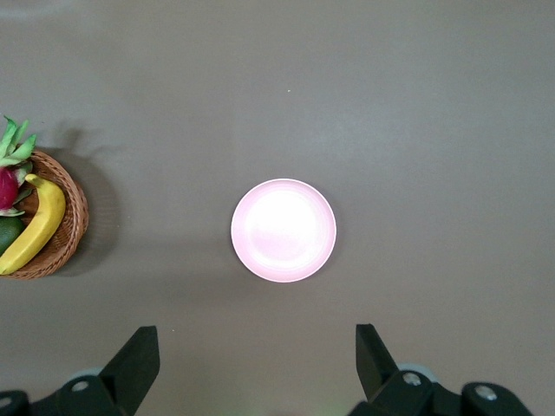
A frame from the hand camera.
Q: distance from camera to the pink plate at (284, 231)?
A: 64.9 centimetres
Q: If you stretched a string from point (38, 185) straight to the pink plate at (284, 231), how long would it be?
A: 45.0 centimetres
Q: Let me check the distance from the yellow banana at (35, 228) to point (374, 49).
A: 70.4 centimetres
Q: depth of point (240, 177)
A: 64.9 centimetres
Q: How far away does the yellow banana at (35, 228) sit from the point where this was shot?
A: 60.7 centimetres
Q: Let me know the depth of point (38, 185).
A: 58.9 centimetres
